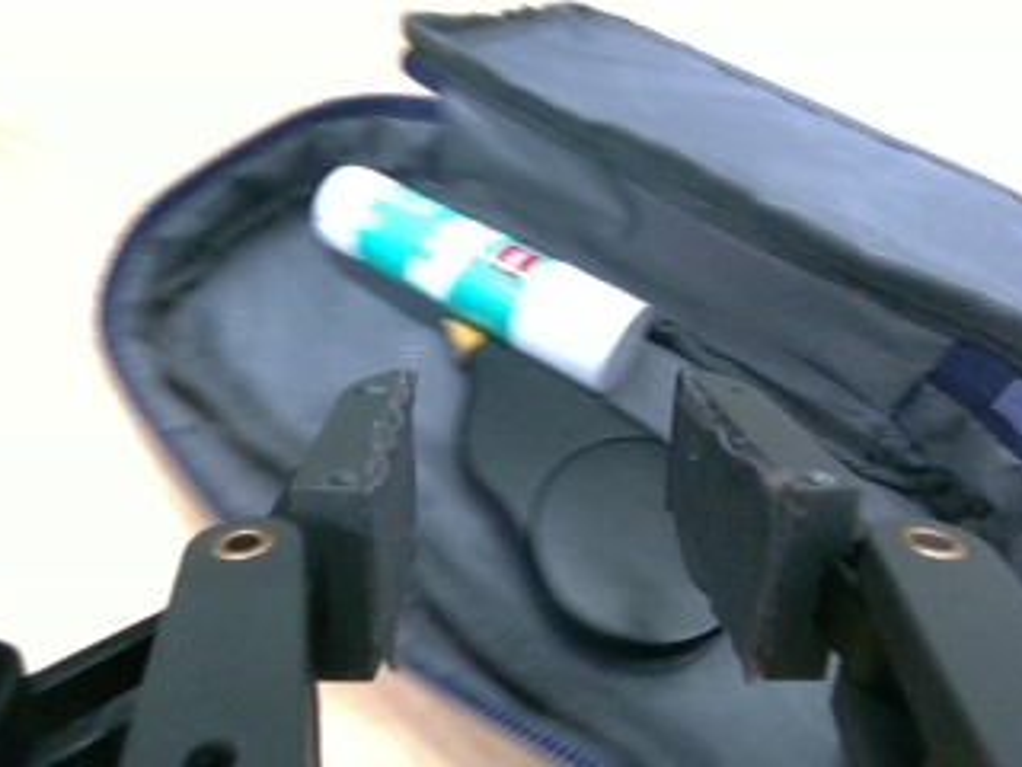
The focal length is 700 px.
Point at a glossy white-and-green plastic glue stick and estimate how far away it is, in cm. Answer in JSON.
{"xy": [483, 273], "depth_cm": 17.8}
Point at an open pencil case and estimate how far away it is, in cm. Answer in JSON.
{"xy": [803, 193], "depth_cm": 16.3}
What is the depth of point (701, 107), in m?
0.201
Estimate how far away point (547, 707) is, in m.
0.136
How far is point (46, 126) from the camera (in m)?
0.285
